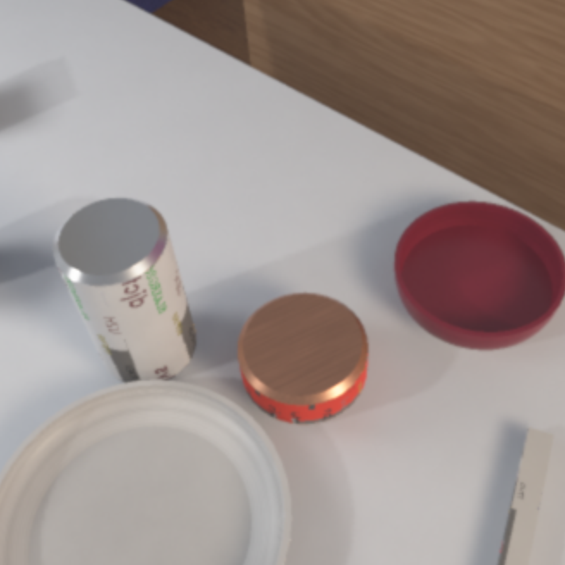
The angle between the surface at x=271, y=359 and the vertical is 90 deg.
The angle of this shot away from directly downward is 37 deg.
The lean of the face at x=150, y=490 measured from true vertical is 90 deg.
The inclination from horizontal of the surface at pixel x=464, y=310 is 0 deg.
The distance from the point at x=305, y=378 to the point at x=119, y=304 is 12.3cm.
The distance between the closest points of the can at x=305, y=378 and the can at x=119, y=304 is 3.4cm.
